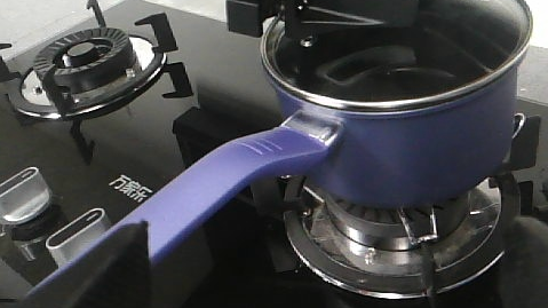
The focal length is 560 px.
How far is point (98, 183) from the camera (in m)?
0.516
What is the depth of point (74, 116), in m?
0.606
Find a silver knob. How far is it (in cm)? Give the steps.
Pixel: (22, 197)
Edge pixels: (8, 178), (32, 219)
Size in the image = sqrt((32 - 8)^2 + (219 - 178)^2) = 48 px
Real size: about 4.1 cm
Distance = focal length * real size / size in the image = 560 * 4.1 / 48 = 47.8 cm
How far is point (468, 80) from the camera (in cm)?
32.1
